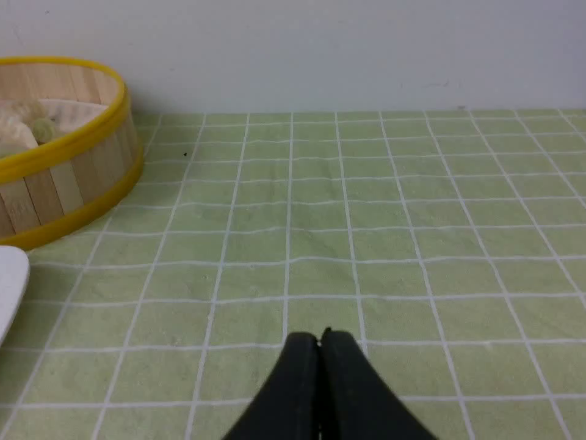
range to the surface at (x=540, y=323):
0.331 meters.
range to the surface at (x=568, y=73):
0.573 meters.
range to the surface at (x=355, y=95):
0.597 meters.
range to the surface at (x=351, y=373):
0.094 meters.
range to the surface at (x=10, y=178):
0.386 meters.
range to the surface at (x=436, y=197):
0.454 meters.
